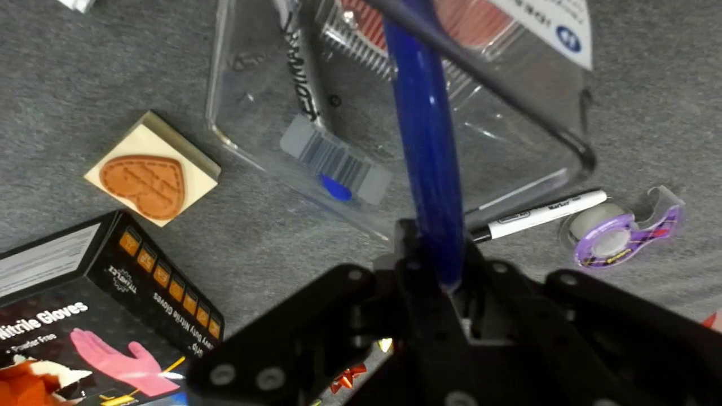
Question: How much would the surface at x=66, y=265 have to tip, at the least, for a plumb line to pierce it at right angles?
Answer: 88 deg

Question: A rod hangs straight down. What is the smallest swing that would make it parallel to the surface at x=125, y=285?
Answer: 4 deg

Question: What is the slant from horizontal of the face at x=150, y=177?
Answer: 3 deg

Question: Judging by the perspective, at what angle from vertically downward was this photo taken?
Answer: 39 deg

